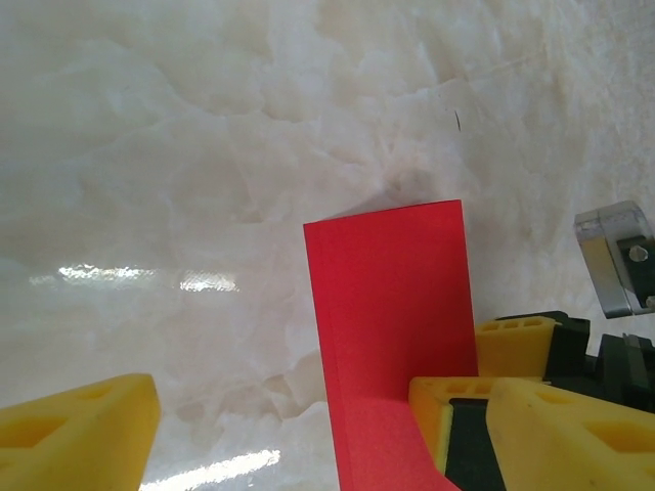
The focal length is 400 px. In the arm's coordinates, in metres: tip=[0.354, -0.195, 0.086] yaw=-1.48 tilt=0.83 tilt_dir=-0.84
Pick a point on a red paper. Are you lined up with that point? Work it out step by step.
Red paper: pixel (390, 270)
Spot straight below the gripper: (196, 342)
Offset right in the picture ≈ 0.081 m
Offset up in the picture ≈ 0.025 m
Picture right, in the arm's axes = (cos(yaw), sin(yaw)) = (cos(-1.48), sin(-1.48)) = (0.091, -0.996)
Picture up, in the arm's axes = (-sin(yaw), cos(yaw)) = (0.996, 0.091)
Move = offset right × picture right + offset up × picture up = 0.081 × (0.091, -0.996) + 0.025 × (0.996, 0.091) = (0.032, -0.078) m
New position = tip + move = (0.354, -0.195) + (0.032, -0.078) = (0.386, -0.273) m
Distance to move = √(0.032² + (-0.078)²) = 0.084 m
Lined up (within 0.02 m)? 0.084 ≥ 0.02, so no
